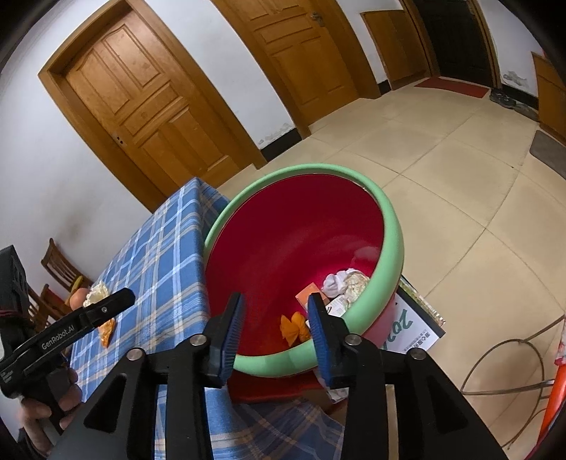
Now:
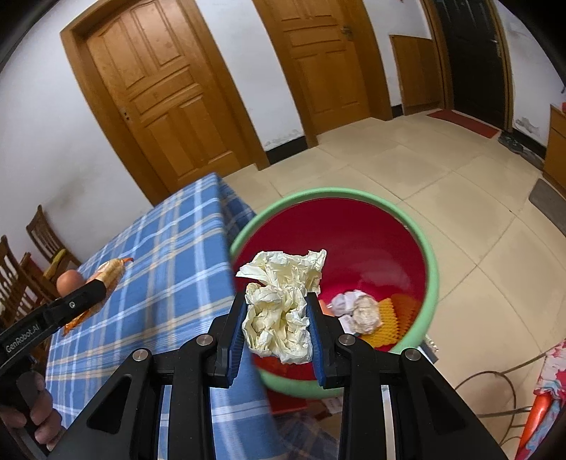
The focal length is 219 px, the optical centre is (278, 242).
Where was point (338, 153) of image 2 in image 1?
[331, 138]
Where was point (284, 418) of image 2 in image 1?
[273, 404]
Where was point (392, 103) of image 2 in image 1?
[377, 81]
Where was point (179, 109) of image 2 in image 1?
[168, 124]
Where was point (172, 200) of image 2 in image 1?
[161, 209]
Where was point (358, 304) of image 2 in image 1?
[347, 281]
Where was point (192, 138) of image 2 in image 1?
[187, 149]
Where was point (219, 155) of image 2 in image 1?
[217, 162]
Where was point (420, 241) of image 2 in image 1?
[377, 199]
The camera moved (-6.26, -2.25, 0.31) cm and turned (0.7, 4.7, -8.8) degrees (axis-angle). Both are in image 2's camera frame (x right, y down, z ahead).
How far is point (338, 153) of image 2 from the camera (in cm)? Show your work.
Match in image 1: (331, 138)
Lens distortion: too large to triangulate
Depth by eye ≈ 147.6 cm
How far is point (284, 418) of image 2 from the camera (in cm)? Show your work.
Match in image 1: (273, 404)
Lens distortion: too large to triangulate
Depth by eye ≈ 21.6 cm
